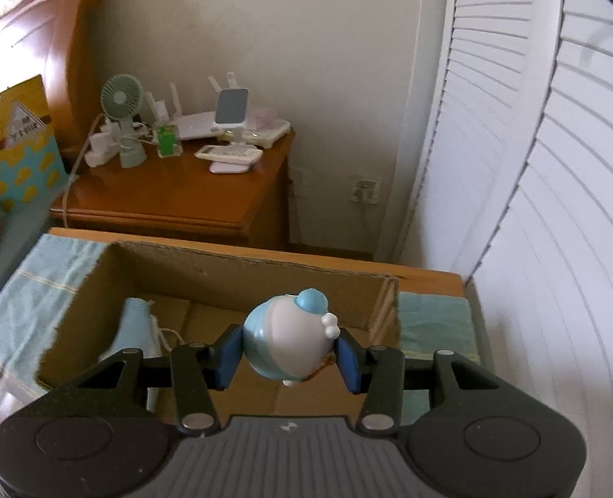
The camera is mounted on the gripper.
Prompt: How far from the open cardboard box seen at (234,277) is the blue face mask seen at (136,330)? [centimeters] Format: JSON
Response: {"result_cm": 8.5}

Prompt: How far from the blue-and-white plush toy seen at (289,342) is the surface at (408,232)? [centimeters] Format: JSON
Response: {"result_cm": 75.3}

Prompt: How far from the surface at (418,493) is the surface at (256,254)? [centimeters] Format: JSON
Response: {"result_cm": 28.6}

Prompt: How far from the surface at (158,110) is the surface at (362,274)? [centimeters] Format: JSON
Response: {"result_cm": 56.7}

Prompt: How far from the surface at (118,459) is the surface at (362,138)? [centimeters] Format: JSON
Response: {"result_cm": 79.9}

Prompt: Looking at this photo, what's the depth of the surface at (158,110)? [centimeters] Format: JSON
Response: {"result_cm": 53.4}

